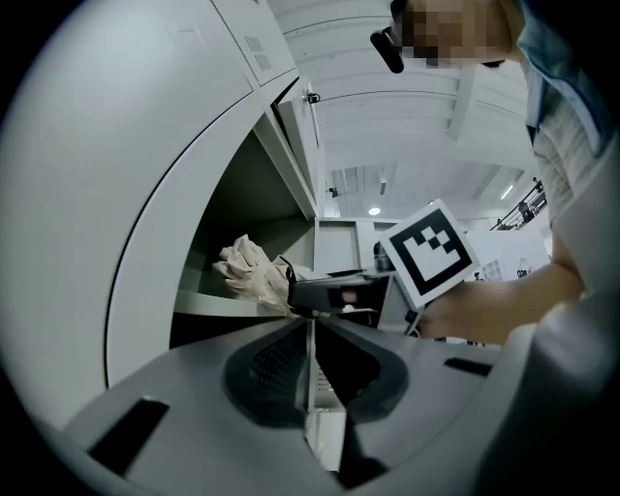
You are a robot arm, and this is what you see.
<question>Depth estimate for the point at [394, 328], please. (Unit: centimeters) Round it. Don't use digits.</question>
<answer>ten centimetres</answer>
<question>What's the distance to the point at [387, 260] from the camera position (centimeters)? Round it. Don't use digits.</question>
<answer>twelve centimetres</answer>
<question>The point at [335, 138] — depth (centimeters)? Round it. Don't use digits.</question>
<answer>one hundred forty-one centimetres</answer>
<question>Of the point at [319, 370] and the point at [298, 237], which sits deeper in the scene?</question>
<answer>the point at [298, 237]</answer>
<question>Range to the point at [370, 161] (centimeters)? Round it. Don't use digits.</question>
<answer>one hundred fifty centimetres</answer>
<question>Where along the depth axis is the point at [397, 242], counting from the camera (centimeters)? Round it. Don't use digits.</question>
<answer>eleven centimetres</answer>
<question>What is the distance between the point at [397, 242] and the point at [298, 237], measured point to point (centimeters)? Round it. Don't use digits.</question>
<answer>twenty-seven centimetres</answer>
